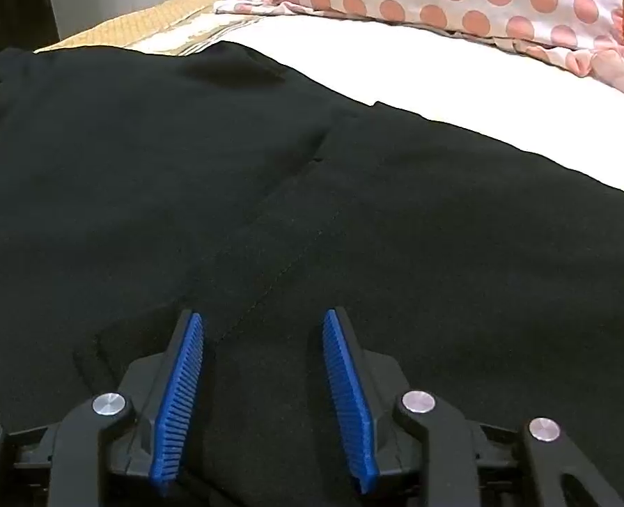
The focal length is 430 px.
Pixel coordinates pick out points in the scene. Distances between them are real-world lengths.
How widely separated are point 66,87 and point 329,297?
0.756 ft

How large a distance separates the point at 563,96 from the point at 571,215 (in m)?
0.182

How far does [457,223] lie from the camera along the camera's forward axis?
150 millimetres

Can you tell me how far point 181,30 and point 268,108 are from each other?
0.901ft

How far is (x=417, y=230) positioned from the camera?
0.149 metres

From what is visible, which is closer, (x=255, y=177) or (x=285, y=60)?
(x=255, y=177)

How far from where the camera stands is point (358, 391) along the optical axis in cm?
8.5

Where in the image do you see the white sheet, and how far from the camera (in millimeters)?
[473,76], 289 millimeters

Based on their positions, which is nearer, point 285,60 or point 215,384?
point 215,384

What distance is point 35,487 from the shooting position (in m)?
0.059

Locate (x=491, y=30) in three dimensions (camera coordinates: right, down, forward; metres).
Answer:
(0.174, -0.201, 0.337)

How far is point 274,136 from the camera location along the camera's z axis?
19.6cm

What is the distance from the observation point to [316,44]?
33.8cm

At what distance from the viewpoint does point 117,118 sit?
0.210 m

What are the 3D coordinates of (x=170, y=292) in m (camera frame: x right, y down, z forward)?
(-0.046, 0.013, 0.136)

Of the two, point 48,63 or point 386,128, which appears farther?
point 48,63

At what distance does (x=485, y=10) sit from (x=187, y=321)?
38.0 centimetres

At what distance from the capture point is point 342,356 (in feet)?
0.320

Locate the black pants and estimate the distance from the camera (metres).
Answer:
(404, 215), 0.154 metres
